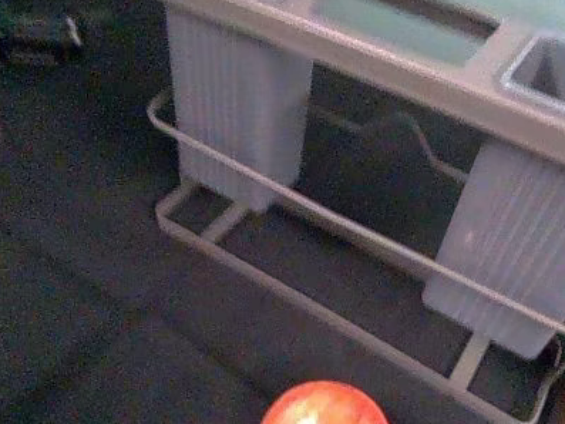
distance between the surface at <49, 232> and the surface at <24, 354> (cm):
8.3
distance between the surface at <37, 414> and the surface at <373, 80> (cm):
21.8
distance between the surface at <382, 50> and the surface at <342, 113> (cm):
25.4
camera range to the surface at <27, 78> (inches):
17.3
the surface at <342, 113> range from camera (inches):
17.7
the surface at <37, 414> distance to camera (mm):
265
